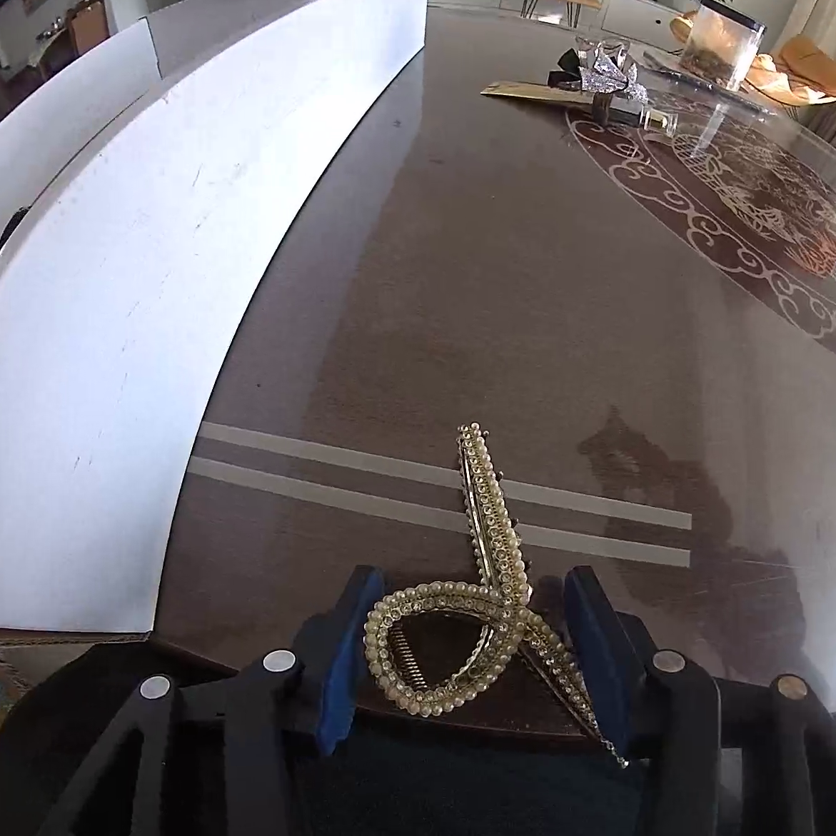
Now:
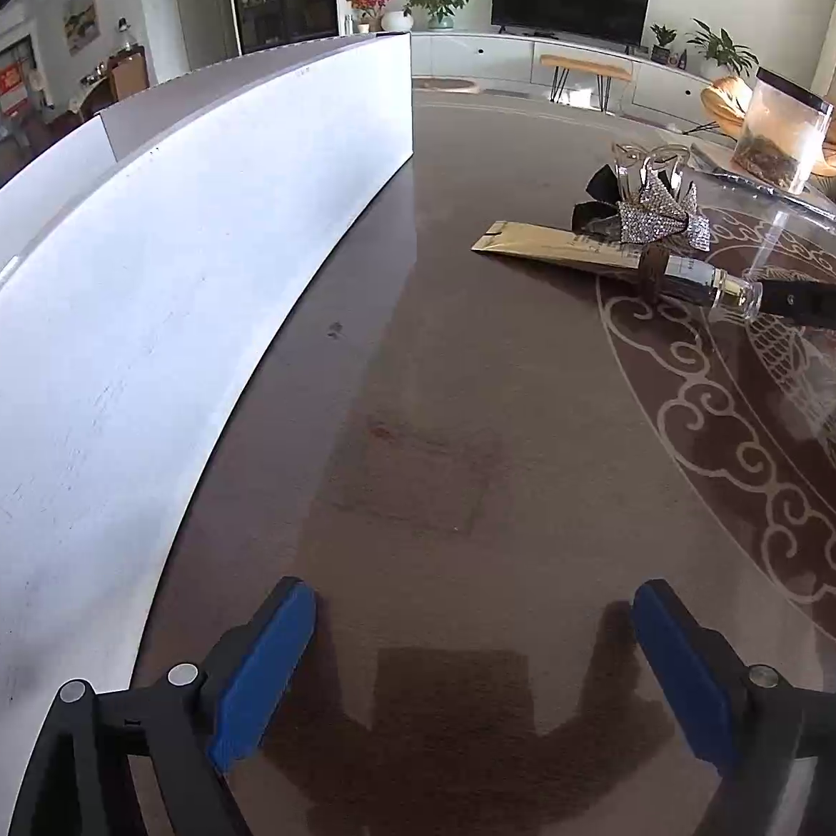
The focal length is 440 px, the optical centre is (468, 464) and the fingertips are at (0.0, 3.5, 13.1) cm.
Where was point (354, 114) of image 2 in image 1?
[388, 12]
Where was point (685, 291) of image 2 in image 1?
[625, 119]
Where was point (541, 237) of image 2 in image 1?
[526, 88]
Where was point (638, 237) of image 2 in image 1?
[593, 89]
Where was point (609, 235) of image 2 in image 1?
[573, 88]
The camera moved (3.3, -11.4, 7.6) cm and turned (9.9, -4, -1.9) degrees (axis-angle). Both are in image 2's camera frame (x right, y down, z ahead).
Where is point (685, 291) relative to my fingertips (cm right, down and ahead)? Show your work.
Same point in image 1: (625, 119)
Lens distortion: too large to triangulate
Estimated depth ~ 16.7 cm
Right of the camera ~ 9.6 cm
Down from the camera ~ -7.7 cm
From the fingertips = (right, down, depth) - fingertips = (9.6, -7.7, 16.7) - (0.0, 3.5, 13.1) = (9.6, -11.2, 3.6) cm
Would the fingertips close on that exact spot? no
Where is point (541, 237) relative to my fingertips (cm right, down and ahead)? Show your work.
Same point in image 1: (526, 88)
Lens distortion: too large to triangulate
Estimated depth ~ 18.8 cm
Right of the camera ~ 3.5 cm
Down from the camera ~ -10.9 cm
From the fingertips = (right, down, depth) - fingertips = (3.5, -10.9, 18.8) - (0.0, 3.5, 13.1) = (3.5, -14.4, 5.7) cm
Would the fingertips close on that exact spot? no
